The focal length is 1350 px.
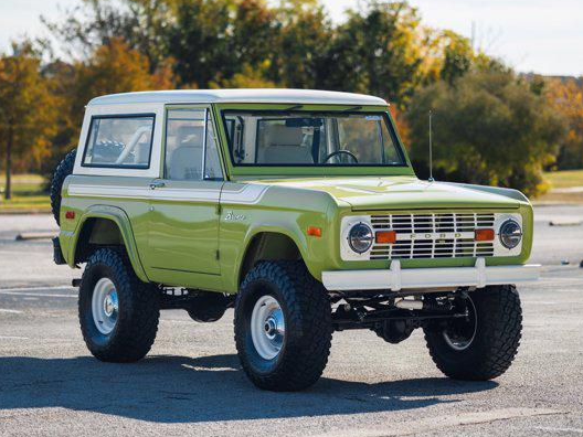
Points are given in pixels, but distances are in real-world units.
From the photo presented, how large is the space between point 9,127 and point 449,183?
154ft

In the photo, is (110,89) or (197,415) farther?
(110,89)

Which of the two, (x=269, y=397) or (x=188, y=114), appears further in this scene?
(x=188, y=114)

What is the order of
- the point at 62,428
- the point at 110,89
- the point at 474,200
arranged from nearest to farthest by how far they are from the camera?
the point at 62,428
the point at 474,200
the point at 110,89

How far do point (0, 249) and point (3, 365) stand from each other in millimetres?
15502

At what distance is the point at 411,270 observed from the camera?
9.69 m

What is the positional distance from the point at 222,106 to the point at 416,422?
3625mm

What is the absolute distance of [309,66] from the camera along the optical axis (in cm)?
7700

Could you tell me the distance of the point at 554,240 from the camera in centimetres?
3036

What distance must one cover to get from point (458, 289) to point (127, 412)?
284cm

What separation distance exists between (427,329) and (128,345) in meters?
2.59

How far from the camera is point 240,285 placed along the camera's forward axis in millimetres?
10470

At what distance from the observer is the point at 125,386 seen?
10.2 meters

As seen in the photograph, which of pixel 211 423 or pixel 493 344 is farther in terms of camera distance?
pixel 493 344

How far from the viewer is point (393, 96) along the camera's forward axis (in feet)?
252

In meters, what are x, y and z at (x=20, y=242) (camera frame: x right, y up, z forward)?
(-5.75, -0.50, 28.61)

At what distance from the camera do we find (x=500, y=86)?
2305 inches

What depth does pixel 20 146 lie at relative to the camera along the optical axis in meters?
56.5

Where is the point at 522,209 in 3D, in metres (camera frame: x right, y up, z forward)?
(1.79, 0.07, 10.42)

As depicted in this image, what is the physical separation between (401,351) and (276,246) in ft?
7.51

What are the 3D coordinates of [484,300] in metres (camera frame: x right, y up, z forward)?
(1.50, -0.64, 10.52)

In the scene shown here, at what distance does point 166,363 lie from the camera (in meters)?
11.5

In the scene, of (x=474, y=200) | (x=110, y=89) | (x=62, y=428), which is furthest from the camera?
(x=110, y=89)
